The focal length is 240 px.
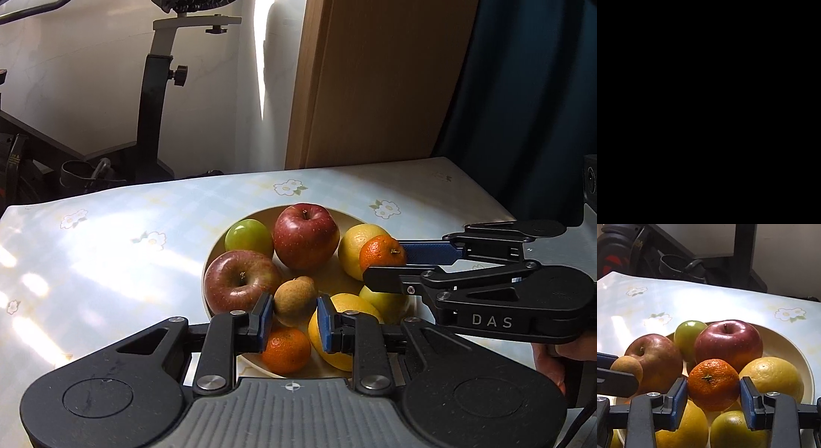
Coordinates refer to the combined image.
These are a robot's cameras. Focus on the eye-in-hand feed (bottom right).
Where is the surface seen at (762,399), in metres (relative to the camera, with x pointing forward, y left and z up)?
(0.105, -0.024, -0.028)

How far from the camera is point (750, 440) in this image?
0.553 feet

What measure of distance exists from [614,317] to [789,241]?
78.0 cm

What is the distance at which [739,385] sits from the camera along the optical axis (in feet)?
0.436

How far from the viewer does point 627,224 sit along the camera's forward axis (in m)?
0.903

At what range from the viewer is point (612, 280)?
0.591 metres

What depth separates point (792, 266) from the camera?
983 mm

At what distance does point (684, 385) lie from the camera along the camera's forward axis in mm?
127

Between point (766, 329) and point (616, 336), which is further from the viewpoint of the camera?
point (616, 336)

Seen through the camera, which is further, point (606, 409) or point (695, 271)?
point (695, 271)

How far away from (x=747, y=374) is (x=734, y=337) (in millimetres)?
45

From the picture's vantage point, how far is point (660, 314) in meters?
0.410

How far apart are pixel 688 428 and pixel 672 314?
0.845 ft

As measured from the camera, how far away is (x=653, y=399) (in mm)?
97

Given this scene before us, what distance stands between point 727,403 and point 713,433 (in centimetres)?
6.4

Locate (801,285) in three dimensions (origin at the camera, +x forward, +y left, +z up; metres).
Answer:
(1.019, -0.406, 0.219)

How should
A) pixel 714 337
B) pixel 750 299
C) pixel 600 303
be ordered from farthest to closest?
pixel 600 303 > pixel 750 299 > pixel 714 337
